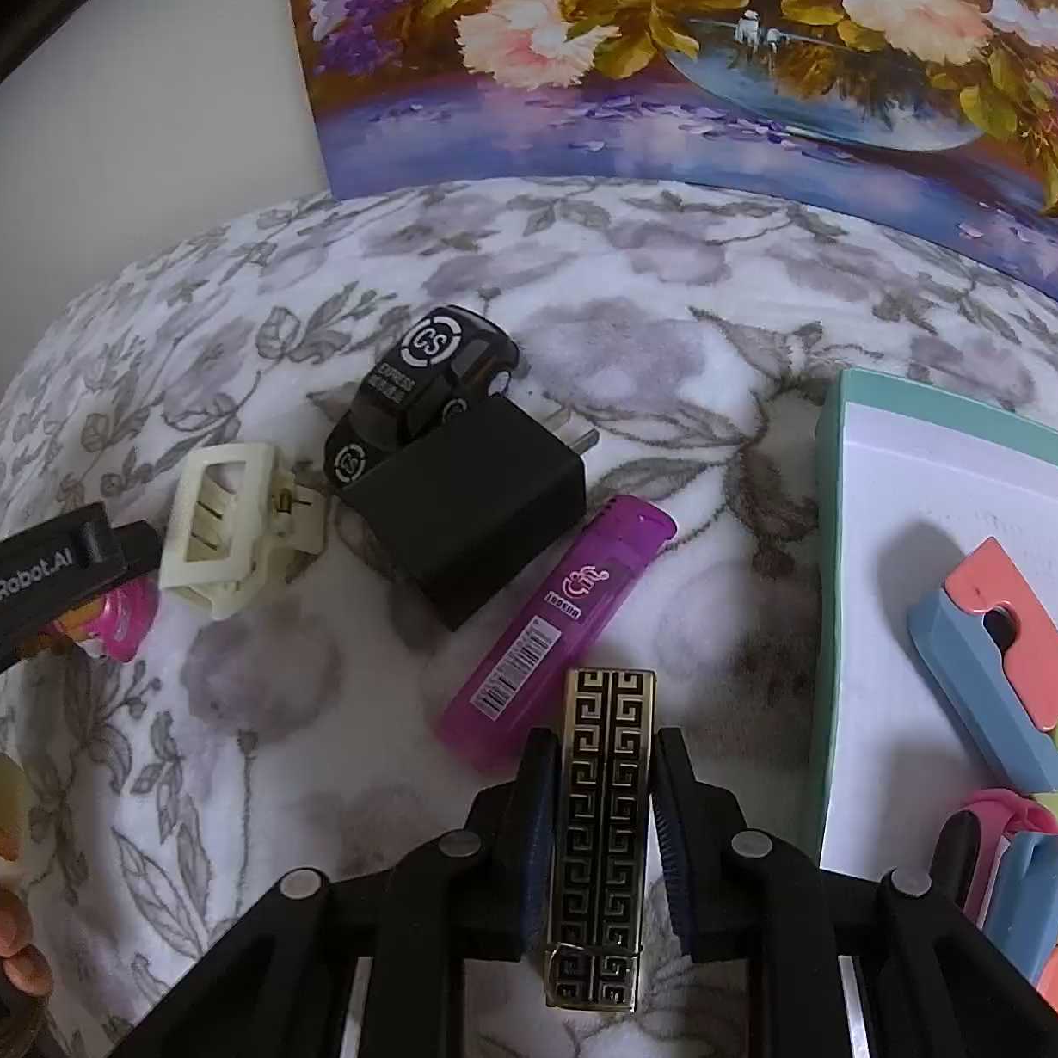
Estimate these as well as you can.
What length does the translucent purple plastic lighter at [560, 618] have in cm?
Answer: 8.0 centimetres.
Based on this photo, what's the distance between the black-and-gold key-patterned metal lighter at [602, 825] and the floral fleece blanket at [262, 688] in cm?
Answer: 10.9 centimetres.
So how far away from us is the floral fleece blanket in this picture in cm?
Answer: 13.6 centimetres.
Depth estimate for the translucent purple plastic lighter at [560, 618], please. (in cm)
Answer: 12.8 centimetres.
How wide do my fingers need to spread to hold the translucent purple plastic lighter at [560, 618] in cm?
Answer: 1.9 centimetres.
